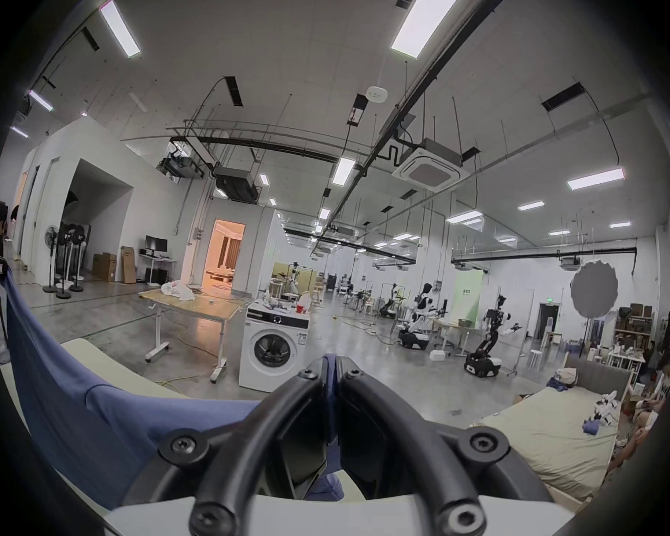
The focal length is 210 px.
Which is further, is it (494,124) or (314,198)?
(314,198)

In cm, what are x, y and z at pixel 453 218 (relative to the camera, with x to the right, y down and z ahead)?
(319.2, -135.0, 495.9)

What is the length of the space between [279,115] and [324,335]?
5.850m

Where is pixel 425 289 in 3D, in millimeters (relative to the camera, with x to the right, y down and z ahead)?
(2138, 515, 4622)

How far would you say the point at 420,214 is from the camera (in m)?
7.658

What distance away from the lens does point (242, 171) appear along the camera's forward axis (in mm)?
4955

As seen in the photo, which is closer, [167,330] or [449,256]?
[167,330]

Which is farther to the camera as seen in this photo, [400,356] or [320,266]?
[320,266]

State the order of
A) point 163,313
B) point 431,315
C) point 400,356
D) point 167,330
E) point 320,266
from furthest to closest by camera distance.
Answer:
point 320,266 > point 431,315 > point 400,356 > point 163,313 > point 167,330

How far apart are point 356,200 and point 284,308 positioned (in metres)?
7.985

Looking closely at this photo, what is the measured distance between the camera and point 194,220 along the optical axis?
544.8 cm

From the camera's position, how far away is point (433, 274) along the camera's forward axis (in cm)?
667.0

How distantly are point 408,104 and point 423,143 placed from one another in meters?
0.699

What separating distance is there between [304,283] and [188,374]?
6.196 m

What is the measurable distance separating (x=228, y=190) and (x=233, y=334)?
4423mm

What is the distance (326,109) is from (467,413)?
6490mm

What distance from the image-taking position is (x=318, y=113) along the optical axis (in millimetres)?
4455

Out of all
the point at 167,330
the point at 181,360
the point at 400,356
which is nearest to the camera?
the point at 181,360

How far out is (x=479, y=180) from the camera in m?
5.285

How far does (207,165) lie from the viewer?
4.864 meters

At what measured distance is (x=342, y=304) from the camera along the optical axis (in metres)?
8.129

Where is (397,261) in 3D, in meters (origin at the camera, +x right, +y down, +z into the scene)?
(2.642, -0.275, 8.609)

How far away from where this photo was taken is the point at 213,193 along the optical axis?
608.5 cm
